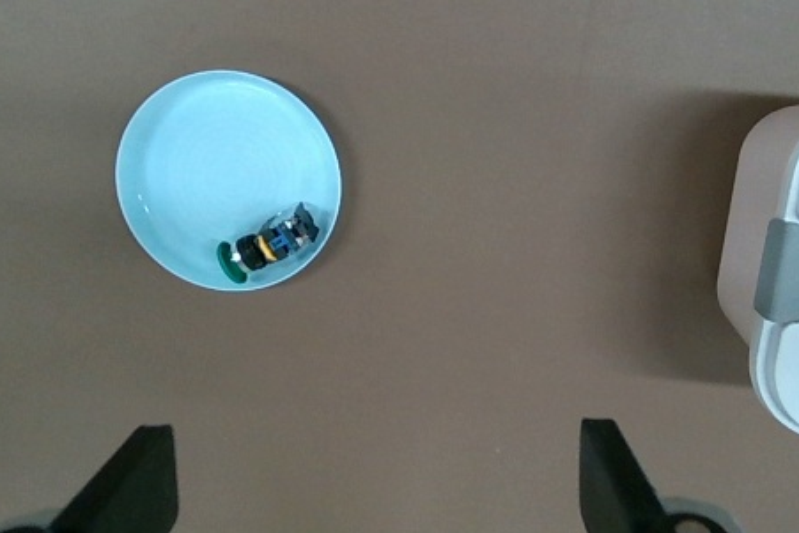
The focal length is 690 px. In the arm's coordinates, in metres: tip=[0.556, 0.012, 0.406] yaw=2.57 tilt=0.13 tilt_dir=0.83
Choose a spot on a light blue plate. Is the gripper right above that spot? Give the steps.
Light blue plate: at (220, 151)
Where the gripper would land: (423, 144)
Offset right in the image ≈ -0.168 m
Offset up in the image ≈ -0.003 m
Image right, in the arm's axes = (cos(yaw), sin(yaw)) = (cos(2.57), sin(2.57)) = (-0.841, 0.541)
Image up, in the arm's axes = (-sin(yaw), cos(yaw)) = (-0.541, -0.841)
Move = offset right * image right + offset up * image up = -0.168 * (-0.841, 0.541) + (-0.003) * (-0.541, -0.841) = (0.143, -0.088) m
Target = tip + move = (0.556, 0.012) + (0.143, -0.088) = (0.699, -0.076) m
Length of the move = sqrt(0.143^2 + (-0.088)^2) = 0.168 m
Lined up (within 0.02 m)? 0.168 >= 0.02, so no
